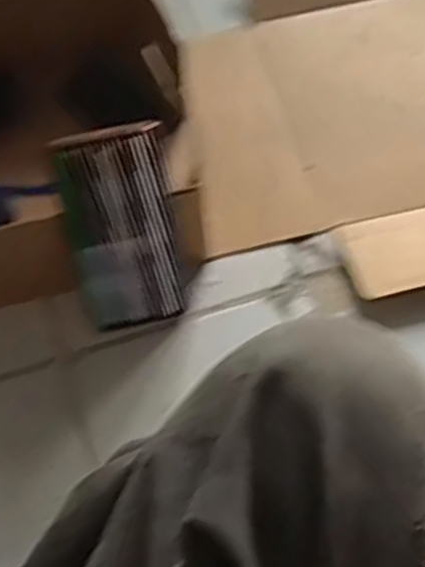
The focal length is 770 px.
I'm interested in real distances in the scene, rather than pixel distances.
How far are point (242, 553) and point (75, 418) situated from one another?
27.2 cm

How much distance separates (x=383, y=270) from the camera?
2.015 ft

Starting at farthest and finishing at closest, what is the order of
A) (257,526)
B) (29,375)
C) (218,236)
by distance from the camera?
(218,236), (29,375), (257,526)

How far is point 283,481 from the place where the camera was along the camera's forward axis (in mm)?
332

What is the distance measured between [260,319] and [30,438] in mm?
198

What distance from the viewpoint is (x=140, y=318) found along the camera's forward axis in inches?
23.81

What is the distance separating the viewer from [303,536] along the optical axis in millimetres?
326

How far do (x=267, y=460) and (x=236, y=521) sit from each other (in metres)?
0.029

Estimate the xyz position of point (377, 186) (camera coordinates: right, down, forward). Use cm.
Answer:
(14.3, -8.4, 67.2)

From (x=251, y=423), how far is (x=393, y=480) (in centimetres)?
6.5

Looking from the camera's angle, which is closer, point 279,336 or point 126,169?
point 279,336

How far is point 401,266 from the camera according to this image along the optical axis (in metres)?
0.617

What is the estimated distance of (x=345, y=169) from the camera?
0.675 m

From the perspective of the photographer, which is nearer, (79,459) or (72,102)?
(79,459)

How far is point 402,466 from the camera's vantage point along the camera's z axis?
1.094 ft

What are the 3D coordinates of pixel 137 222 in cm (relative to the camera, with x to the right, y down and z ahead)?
(-5.4, -4.4, 54.8)

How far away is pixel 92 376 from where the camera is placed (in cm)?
58.3

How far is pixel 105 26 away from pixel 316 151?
23.1 cm

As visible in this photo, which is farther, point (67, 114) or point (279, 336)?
point (67, 114)

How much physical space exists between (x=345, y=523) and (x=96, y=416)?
0.932ft

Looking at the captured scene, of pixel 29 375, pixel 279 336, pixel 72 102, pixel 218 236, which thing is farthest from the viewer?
pixel 72 102

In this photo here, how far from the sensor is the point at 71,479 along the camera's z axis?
1.823 feet

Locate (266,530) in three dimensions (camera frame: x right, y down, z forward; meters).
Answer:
(0.023, 0.105, 0.327)
